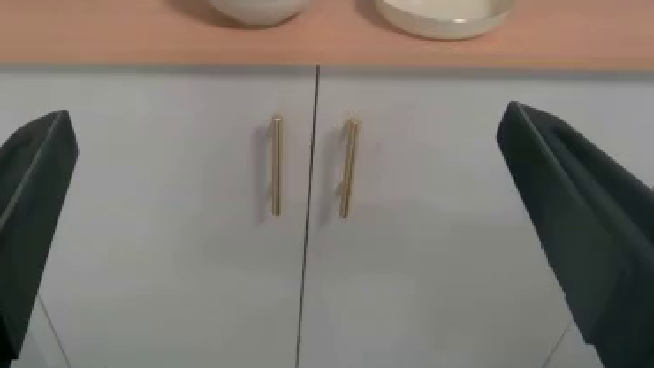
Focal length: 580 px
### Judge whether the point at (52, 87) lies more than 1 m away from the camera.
no

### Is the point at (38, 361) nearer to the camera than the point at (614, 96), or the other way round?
The point at (614, 96) is closest.

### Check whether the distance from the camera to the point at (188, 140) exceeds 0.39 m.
yes

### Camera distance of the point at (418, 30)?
Its depth is about 0.551 m.

